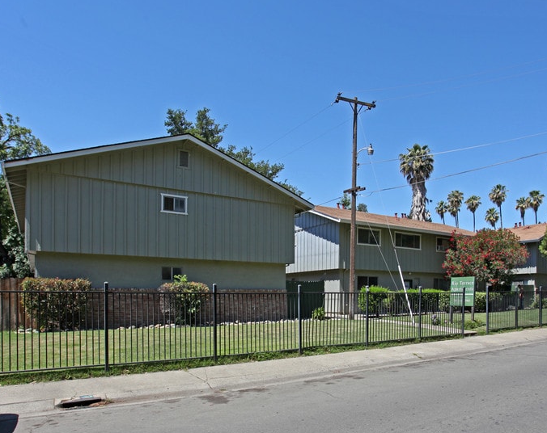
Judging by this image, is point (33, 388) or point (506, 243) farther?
point (506, 243)

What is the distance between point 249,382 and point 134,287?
11.5 m

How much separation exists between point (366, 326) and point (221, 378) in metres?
5.25

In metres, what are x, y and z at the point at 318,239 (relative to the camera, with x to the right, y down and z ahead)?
(2.76, 1.42, 29.02)

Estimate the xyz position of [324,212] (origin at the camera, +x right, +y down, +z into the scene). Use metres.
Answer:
(2.99, -0.21, 27.98)

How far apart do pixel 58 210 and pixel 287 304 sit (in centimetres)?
1064

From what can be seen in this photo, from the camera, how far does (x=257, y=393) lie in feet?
27.4

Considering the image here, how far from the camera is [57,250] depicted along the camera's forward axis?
58.5 feet

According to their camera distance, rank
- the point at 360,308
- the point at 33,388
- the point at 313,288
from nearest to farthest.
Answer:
the point at 33,388
the point at 360,308
the point at 313,288

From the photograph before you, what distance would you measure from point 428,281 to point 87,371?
25657mm

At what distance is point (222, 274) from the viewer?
2164 cm

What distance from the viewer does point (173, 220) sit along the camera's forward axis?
20192mm

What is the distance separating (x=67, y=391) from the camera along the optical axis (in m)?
8.36

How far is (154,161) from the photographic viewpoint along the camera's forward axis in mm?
20126

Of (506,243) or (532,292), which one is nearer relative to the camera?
(532,292)

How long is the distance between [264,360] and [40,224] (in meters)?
10.9

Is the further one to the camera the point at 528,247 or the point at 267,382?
the point at 528,247

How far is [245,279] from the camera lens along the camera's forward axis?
22.2 metres

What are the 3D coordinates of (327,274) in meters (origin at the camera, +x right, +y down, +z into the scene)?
(3.28, 3.52, 28.69)

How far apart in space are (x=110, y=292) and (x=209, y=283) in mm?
11825

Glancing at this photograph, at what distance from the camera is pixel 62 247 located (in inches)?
707

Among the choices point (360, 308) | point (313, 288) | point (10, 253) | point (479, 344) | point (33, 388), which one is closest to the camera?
point (33, 388)

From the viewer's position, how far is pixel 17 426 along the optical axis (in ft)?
21.8
